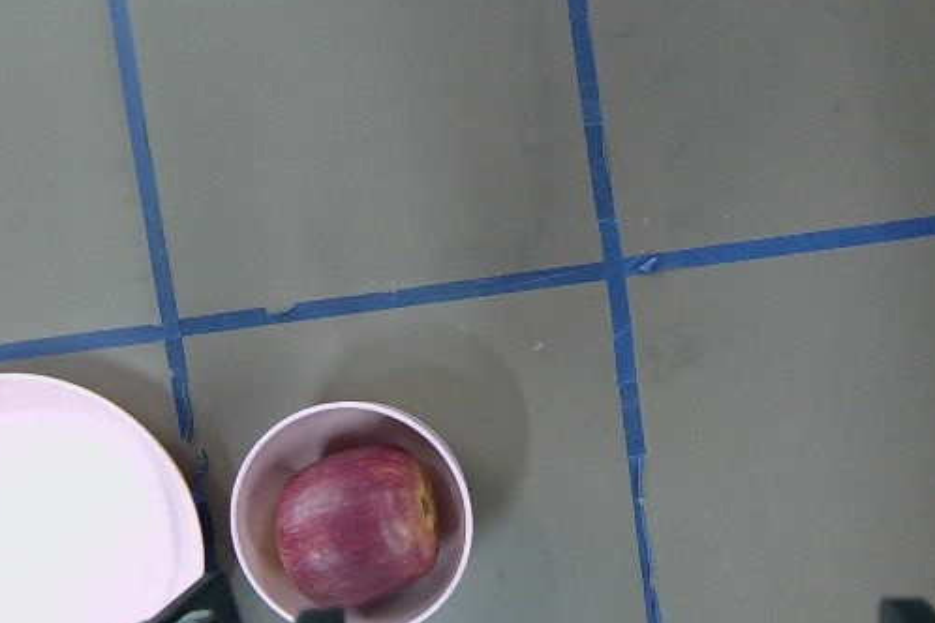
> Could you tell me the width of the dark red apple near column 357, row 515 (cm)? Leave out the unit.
7.5
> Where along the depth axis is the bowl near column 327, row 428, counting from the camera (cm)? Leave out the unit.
44.7
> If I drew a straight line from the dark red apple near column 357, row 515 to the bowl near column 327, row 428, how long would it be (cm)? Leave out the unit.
6.0
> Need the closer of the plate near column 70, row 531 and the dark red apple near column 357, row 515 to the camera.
dark red apple
